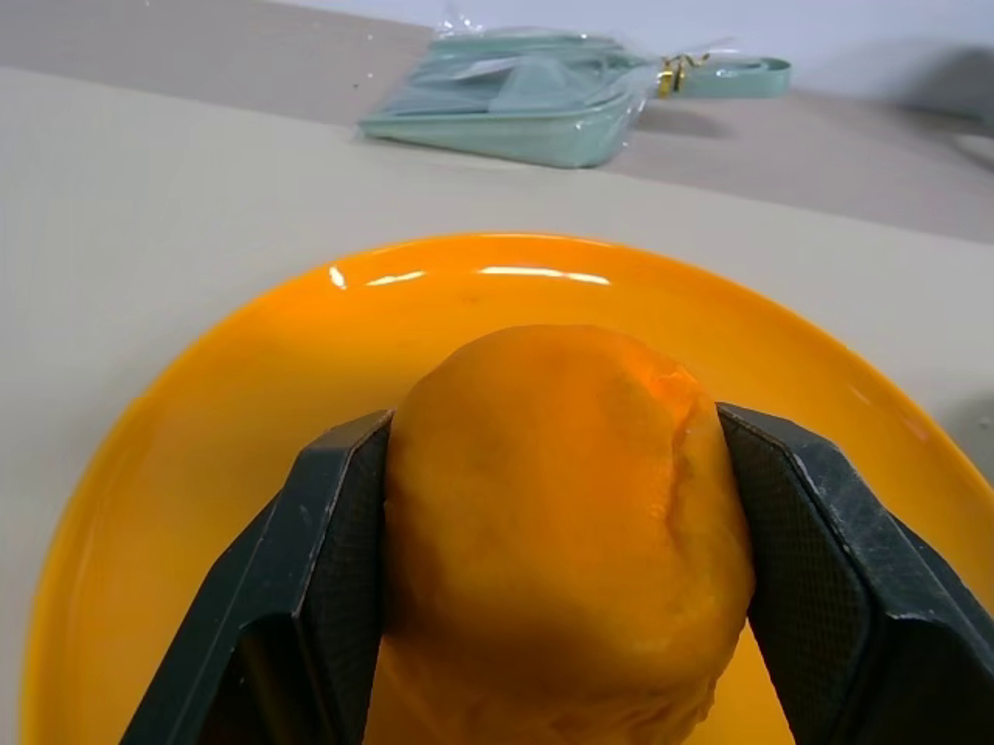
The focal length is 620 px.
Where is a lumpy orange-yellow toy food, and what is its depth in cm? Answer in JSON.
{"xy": [570, 559], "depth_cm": 7.1}
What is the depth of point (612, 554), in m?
0.072
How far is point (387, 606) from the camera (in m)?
0.082
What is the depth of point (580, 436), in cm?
8.0
